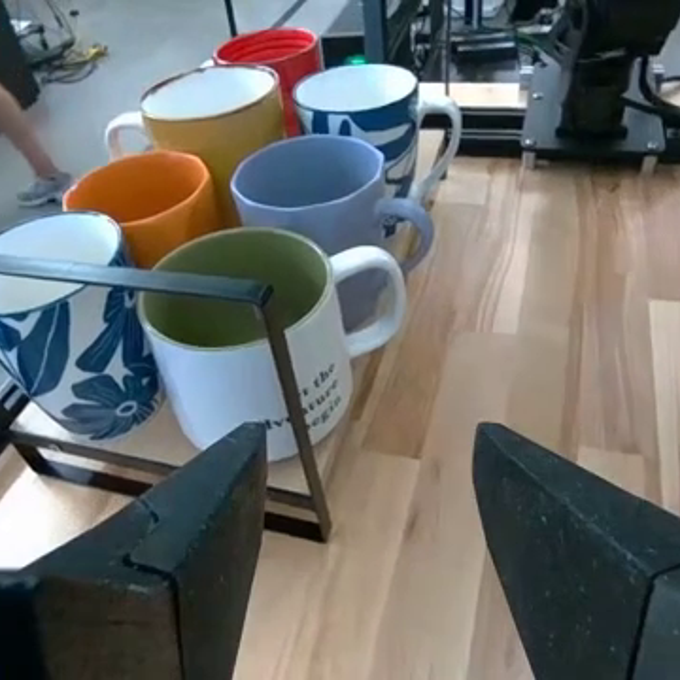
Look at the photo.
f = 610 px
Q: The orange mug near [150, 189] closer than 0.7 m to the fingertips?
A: Yes.
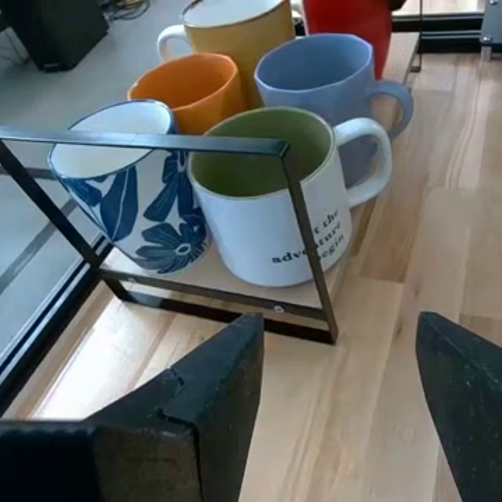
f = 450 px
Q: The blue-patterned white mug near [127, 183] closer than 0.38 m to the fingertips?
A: Yes.
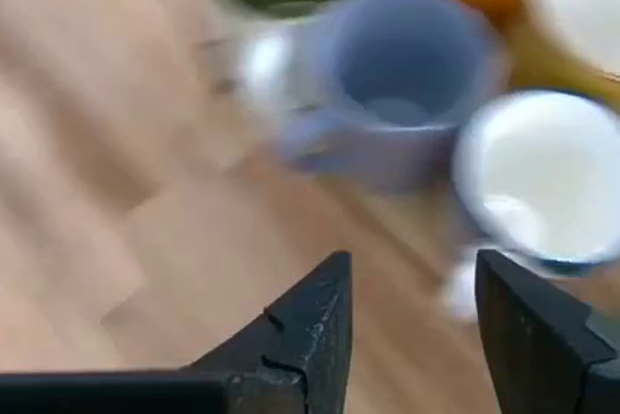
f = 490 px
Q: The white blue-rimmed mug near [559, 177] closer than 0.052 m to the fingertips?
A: No.
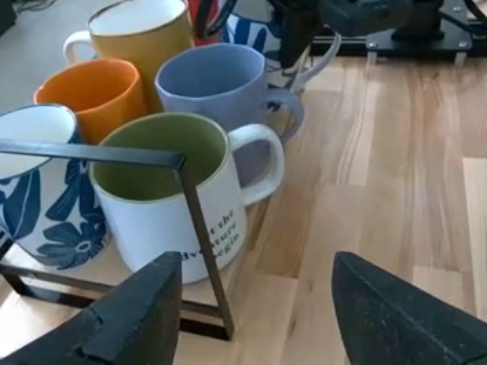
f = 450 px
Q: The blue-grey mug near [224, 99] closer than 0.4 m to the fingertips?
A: Yes.
